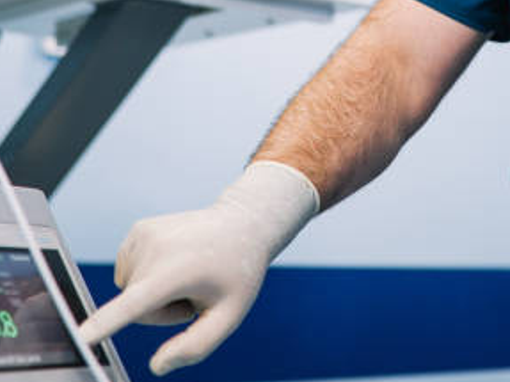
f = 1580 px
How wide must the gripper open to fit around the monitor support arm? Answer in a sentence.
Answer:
My estimate is 0.3 feet.
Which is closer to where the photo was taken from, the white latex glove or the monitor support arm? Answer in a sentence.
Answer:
It looks like the white latex glove is nearer.
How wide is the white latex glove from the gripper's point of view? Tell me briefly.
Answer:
roughly 0.3 feet
